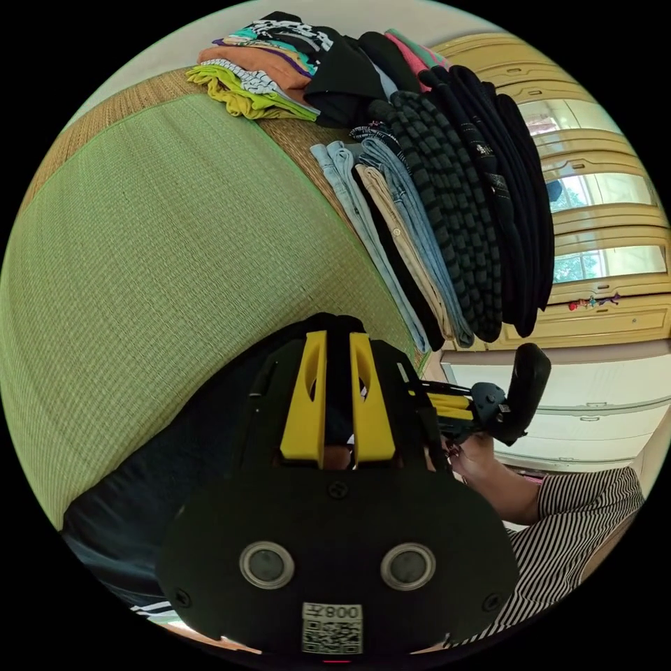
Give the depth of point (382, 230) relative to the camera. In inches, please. It's roughly 11.2in from the lens.
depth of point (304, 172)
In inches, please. 9.8in, roughly.
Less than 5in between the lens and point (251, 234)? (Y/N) N.
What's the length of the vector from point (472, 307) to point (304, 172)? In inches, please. Estimated: 13.8in.
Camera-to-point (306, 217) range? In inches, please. Around 9.7in.
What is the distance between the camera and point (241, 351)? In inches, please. 7.6in or so.
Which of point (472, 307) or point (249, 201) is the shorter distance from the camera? Point (249, 201) is in front.
